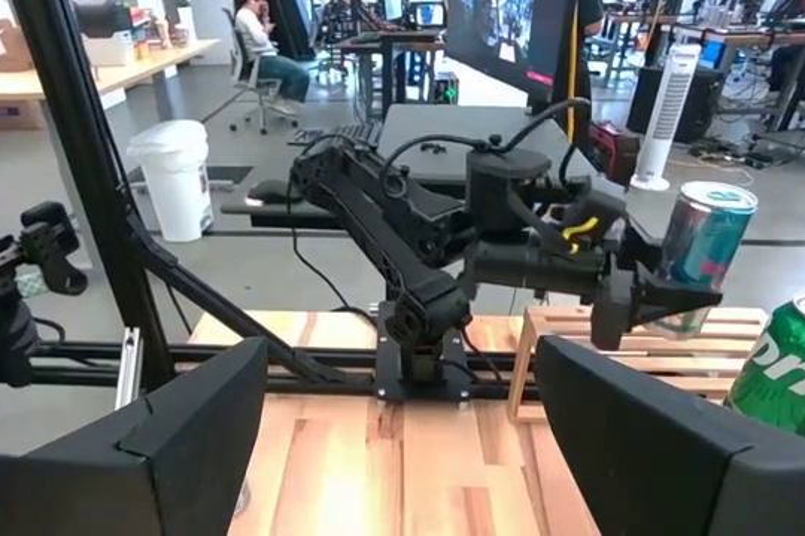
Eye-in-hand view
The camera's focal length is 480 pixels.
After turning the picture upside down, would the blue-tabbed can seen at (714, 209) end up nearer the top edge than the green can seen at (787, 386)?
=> No.
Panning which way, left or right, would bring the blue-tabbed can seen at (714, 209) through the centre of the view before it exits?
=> Right.
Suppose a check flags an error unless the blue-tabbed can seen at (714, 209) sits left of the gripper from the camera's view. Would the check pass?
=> No.
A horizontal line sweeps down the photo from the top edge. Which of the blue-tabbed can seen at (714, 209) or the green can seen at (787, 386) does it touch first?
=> The blue-tabbed can.
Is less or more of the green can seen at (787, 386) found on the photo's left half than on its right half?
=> Less.
